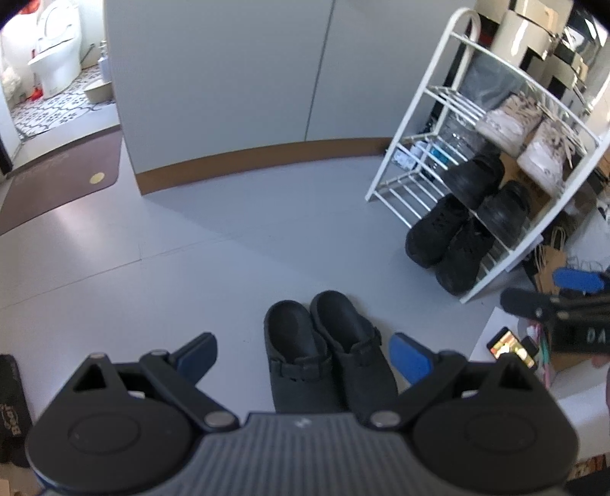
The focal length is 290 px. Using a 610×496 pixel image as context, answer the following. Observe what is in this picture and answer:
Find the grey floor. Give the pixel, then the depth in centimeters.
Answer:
[191,243], 64.8 centimeters

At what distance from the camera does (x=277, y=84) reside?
23.16 inches

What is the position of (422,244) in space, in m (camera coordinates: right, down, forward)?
(0.294, -0.060, 0.641)

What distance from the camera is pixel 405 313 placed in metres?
0.638

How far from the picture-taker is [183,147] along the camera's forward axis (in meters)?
0.637

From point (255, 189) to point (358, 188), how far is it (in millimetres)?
318

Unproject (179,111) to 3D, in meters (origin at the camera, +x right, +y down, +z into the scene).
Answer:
(-0.289, -0.371, 0.543)

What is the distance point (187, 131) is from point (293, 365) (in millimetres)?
591

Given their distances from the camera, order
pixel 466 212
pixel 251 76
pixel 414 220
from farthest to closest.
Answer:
pixel 414 220 > pixel 466 212 > pixel 251 76

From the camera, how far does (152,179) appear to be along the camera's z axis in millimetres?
678

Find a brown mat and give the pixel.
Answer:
(61,171)

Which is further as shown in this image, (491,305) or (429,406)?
(491,305)

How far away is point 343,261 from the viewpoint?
68.8 cm

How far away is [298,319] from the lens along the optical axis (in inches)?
21.86

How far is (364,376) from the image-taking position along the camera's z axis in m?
0.470

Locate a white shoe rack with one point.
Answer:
(416, 125)

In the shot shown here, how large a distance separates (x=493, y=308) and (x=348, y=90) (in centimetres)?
76.0

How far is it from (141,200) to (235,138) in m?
0.321

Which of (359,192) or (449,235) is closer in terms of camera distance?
(449,235)

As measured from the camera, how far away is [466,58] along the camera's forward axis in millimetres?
500
